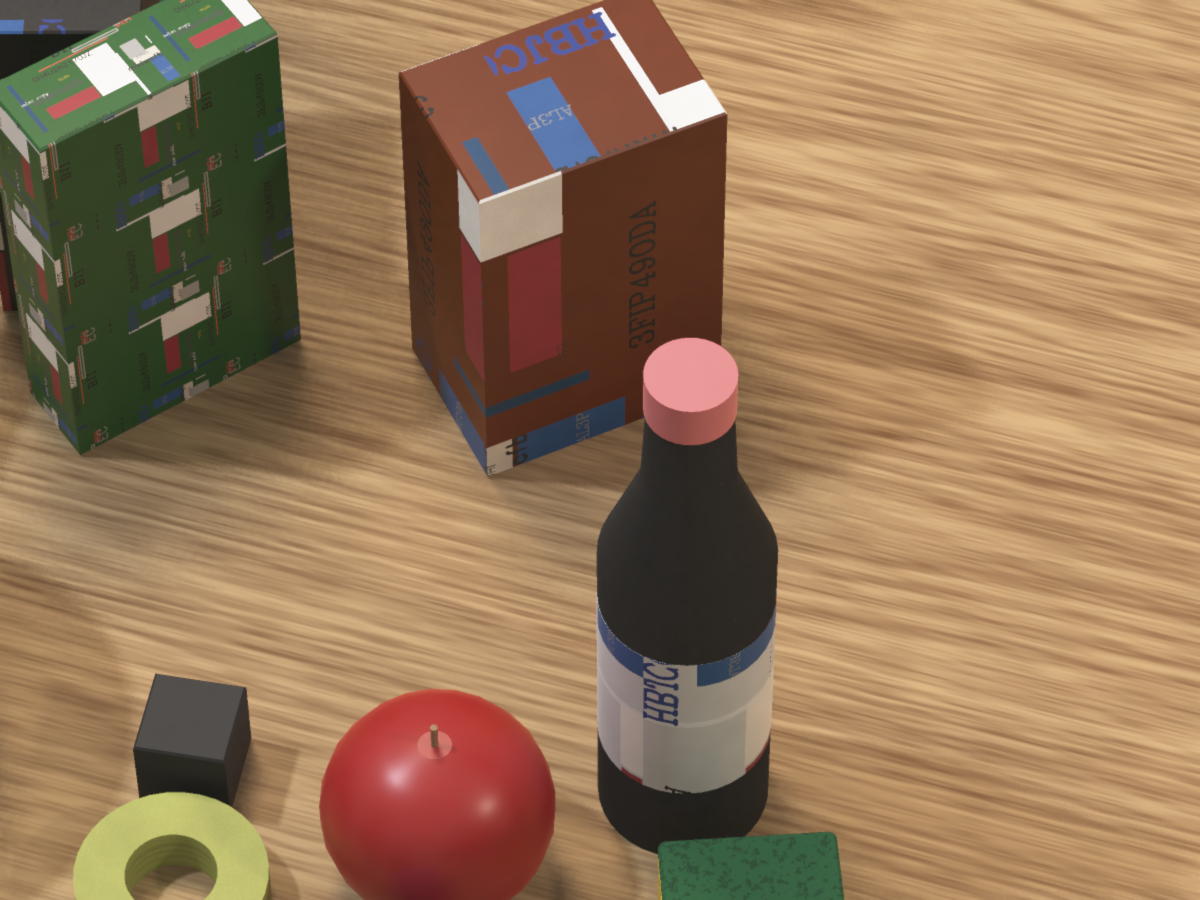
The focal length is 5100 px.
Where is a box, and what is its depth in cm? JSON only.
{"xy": [148, 213], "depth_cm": 180.9}
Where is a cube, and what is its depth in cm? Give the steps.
Location: (192, 738)
Endpoints: (184, 792), (201, 681)
Apparent size = √((201 - 184)² + (792 - 681)²) = 112 px
Physical size ≈ 3.9 cm
Distance from the camera = focal length · physical size / apparent size = 5100 · 3.9 / 112 = 177.6 cm
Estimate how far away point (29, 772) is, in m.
1.798
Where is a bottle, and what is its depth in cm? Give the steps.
Location: (686, 617)
Endpoints: (597, 595), (776, 595)
Apparent size = 776 - 597 = 179 px
Physical size ≈ 5.9 cm
Distance from the camera = focal length · physical size / apparent size = 5100 · 5.9 / 179 = 168.1 cm
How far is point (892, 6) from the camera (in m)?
2.022
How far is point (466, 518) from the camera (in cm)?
186.6
